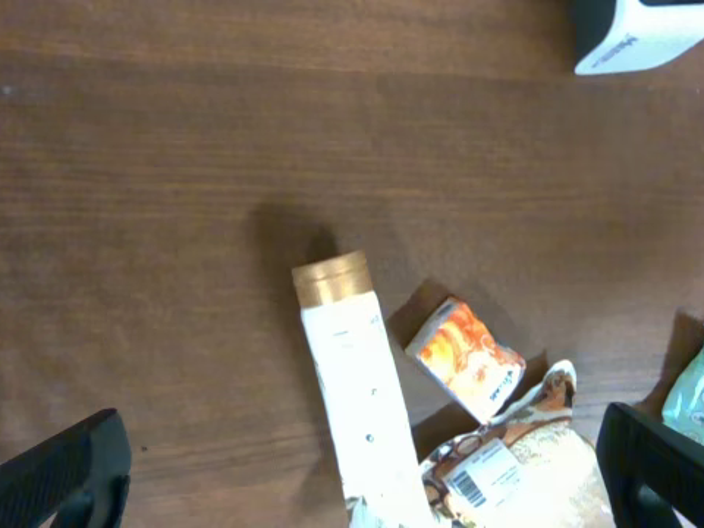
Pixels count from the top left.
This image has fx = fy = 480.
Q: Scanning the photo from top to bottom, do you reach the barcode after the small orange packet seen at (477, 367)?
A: yes
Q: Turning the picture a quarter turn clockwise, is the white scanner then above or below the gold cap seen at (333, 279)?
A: below
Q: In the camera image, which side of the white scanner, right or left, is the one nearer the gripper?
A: left
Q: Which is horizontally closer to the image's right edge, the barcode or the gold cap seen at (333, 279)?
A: the barcode
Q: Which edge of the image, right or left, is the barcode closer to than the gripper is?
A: right
